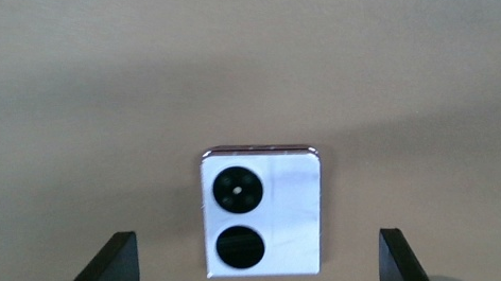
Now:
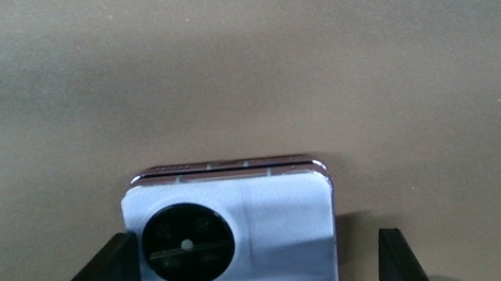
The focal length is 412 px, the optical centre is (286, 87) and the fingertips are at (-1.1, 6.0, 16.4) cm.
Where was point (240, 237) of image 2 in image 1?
[266, 188]
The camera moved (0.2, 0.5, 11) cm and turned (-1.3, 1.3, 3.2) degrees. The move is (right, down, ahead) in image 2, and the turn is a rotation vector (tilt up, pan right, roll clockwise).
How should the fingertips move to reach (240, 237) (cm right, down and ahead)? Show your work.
In image 1: (266, 188)
Lens distortion: small
Without the rotation = (266, 188) rotated by (1.3, -1.3, -3.2) degrees = (262, 179)
Parallax in y = 179 - 237 = -58 px
Pixels from centre = 179 - 87 = 92 px
Depth = (focal length × move down - pixels from centre × move ahead) / parallax = (412 × 0.5 - 92 × 11) / (-58) = (206 - 1012) / (-58) = -806 / (-58) = 13.9 cm
Right of the camera = (x - centre x) × depth / focal length = (240 - 286) × 13.9 / 412 = -1.6 cm
Down from the camera = (y - centre y) × depth / focal length = (237 - 87) × 13.9 / 412 = 5.1 cm
Offset = (right, down, depth) - fingertips = (-1.6, 5.1, 13.9) - (-1.1, 6.0, 16.4) = (-0.5, -0.9, -2.5) cm
Between the fingers? maybe
